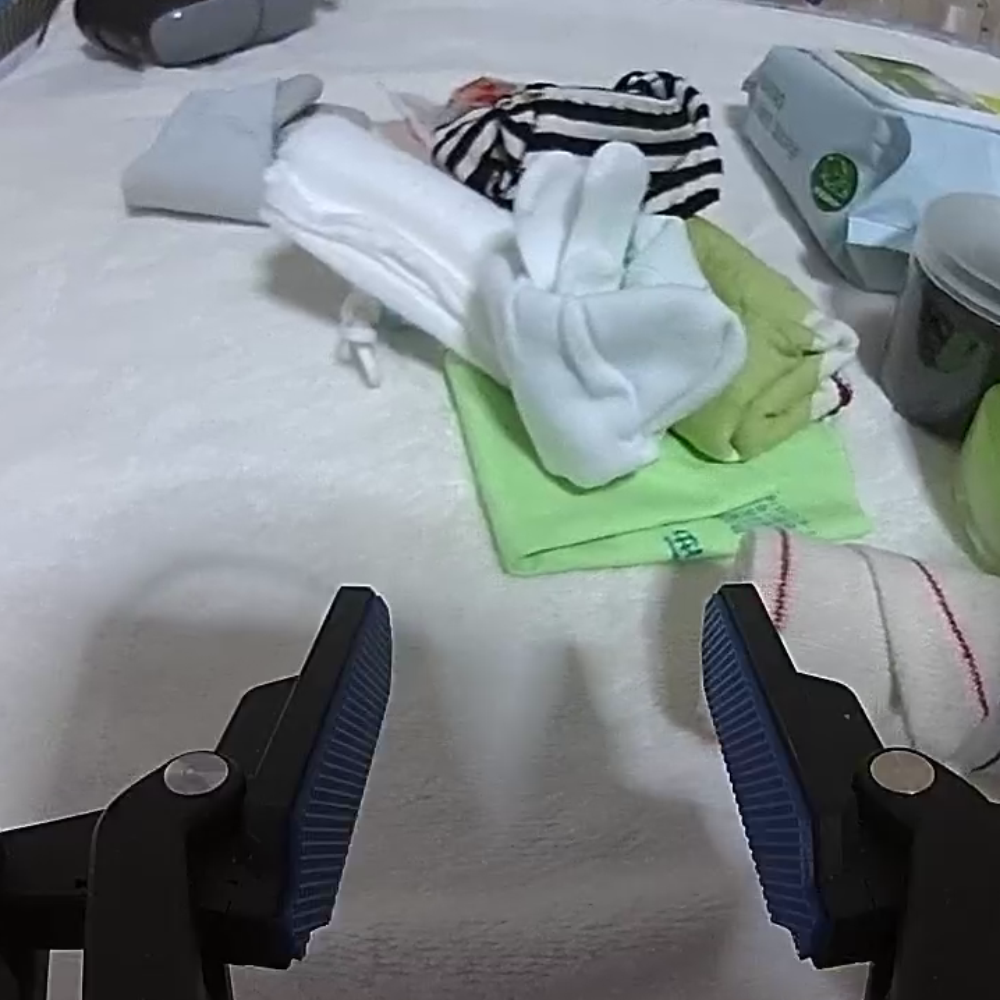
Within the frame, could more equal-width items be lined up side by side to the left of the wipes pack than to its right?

Yes.

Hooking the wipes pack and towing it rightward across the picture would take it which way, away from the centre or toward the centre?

Away from the centre.

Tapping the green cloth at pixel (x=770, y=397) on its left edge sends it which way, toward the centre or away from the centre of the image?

Away from the centre.

